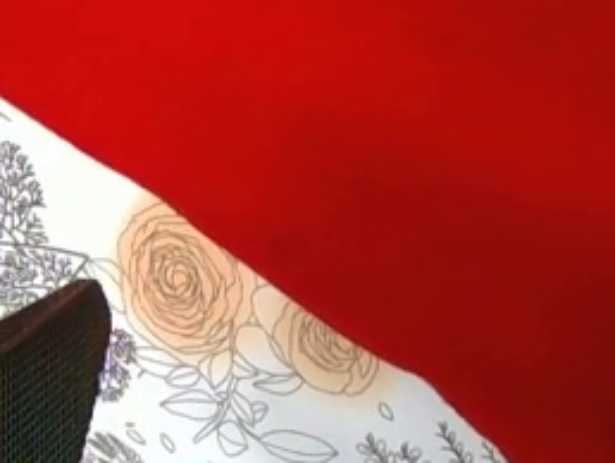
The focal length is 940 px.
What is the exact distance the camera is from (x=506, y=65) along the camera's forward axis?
0.577 feet

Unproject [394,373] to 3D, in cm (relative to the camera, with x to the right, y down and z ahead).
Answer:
(2.0, 3.1, 21.0)

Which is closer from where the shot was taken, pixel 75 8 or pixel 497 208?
pixel 497 208

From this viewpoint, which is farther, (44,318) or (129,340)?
(129,340)

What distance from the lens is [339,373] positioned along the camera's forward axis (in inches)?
8.55

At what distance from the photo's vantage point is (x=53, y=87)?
0.766ft

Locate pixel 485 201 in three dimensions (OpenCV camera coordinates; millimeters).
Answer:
(36, -6, 186)

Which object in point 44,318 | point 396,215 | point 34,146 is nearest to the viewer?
point 44,318

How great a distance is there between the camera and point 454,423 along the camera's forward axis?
0.21 metres

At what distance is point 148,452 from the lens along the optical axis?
0.25 meters

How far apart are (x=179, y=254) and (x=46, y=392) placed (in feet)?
0.35

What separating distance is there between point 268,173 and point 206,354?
0.172 feet

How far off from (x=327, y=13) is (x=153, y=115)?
52mm

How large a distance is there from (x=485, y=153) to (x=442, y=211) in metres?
0.02

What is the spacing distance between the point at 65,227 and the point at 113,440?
0.06 metres

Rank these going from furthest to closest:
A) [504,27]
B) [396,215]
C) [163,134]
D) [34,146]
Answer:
1. [34,146]
2. [163,134]
3. [396,215]
4. [504,27]

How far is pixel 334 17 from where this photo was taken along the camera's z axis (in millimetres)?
191

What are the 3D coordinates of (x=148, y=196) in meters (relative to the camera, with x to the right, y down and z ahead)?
(-0.038, -0.009, 0.230)

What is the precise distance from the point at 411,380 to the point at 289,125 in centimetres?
6.2

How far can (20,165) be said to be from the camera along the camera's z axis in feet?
0.81

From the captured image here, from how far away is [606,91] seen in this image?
0.551ft

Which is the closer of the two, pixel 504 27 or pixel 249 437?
pixel 504 27

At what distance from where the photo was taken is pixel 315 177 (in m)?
0.20
